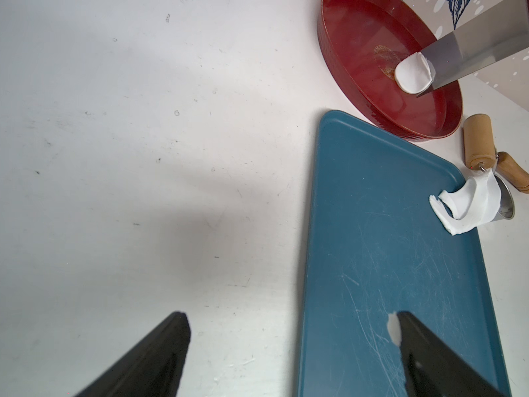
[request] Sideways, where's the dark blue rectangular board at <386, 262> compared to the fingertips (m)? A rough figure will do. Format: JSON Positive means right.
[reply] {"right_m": 0.10}
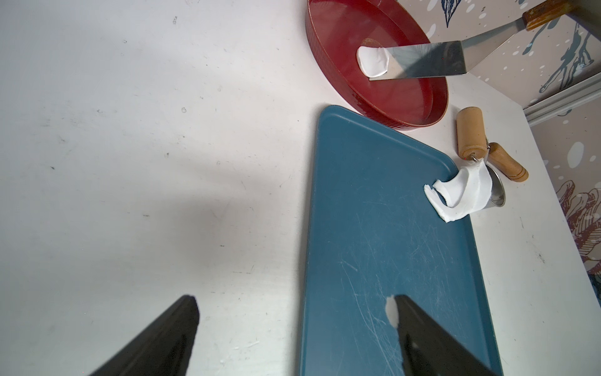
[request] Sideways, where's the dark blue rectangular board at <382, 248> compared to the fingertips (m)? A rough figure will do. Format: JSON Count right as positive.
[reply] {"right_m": 0.10}
